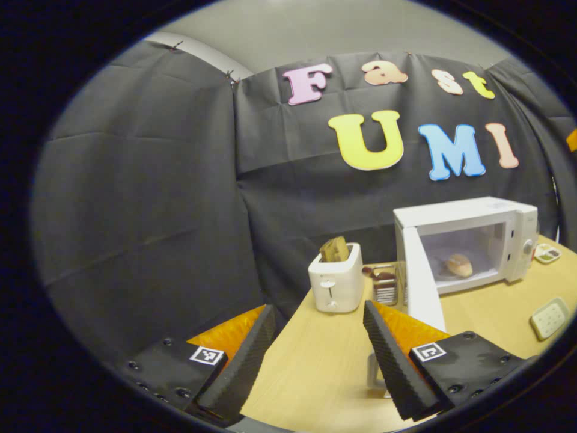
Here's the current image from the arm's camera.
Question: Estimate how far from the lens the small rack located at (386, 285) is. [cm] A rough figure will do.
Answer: 47

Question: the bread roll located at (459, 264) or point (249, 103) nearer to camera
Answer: bread roll located at (459, 264)

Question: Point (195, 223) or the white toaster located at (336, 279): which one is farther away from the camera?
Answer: point (195, 223)

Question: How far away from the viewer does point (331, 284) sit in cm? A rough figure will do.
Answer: 47

